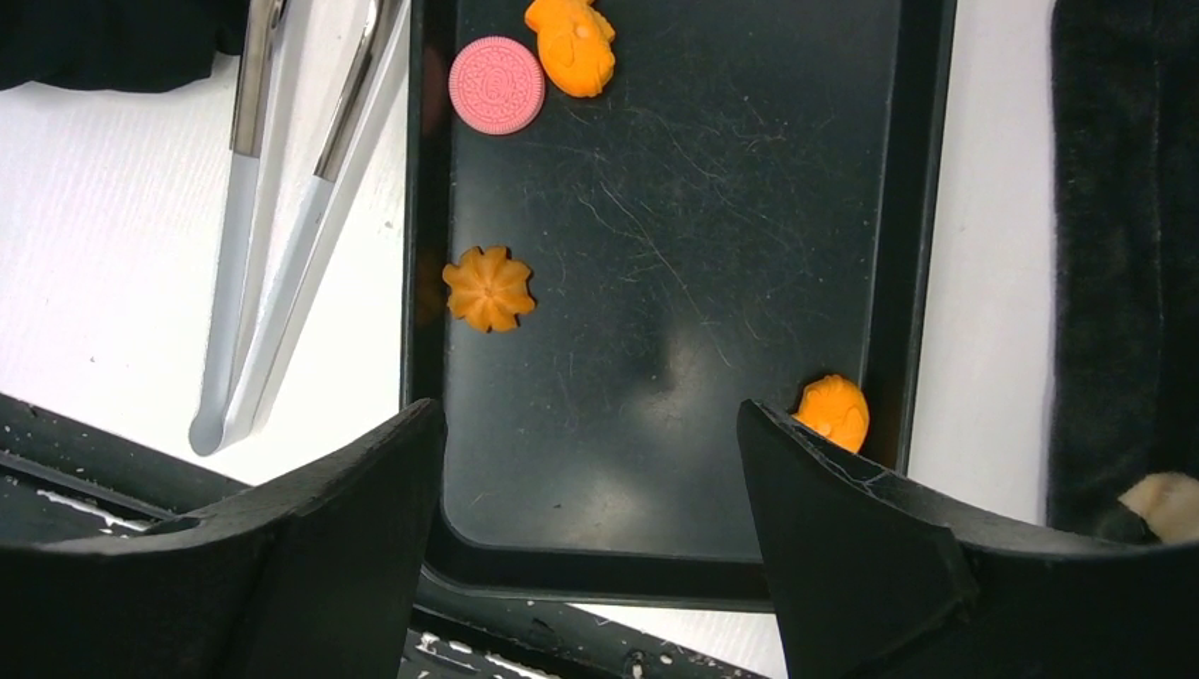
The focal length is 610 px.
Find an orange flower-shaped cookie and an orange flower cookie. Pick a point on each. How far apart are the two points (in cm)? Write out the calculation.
Orange flower-shaped cookie: at (488, 276), depth ≈ 29.2 cm
Orange flower cookie: at (834, 413), depth ≈ 29.2 cm
Offset across the image ≈ 17.8 cm
Depth offset = 29.2 − 29.2 = 0.0 cm
Total distance = √(offset across the image² + depth offset²) = √(17.8² + 0.0²) = 17.8 cm
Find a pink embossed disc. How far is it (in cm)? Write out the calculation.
Position in the image: (496, 81)
Edge pixels: (448, 85), (543, 85)
Apparent span = 543 − 448 = 95 px
True span ≈ 4.5 cm
Distance from the camera = focal length × true span ÷ apparent span = 610 × 4.5 ÷ 95 = 28.9 cm
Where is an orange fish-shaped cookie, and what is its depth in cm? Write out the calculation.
Position in the image: (563, 38)
Edge pixels: (537, 48), (610, 48)
Apparent span = 610 − 537 = 73 px
True span ≈ 3.3 cm
Distance from the camera = focal length × true span ÷ apparent span = 610 × 3.3 ÷ 73 = 27.6 cm
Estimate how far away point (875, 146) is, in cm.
29.6
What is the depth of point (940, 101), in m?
0.27
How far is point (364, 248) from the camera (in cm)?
30.2
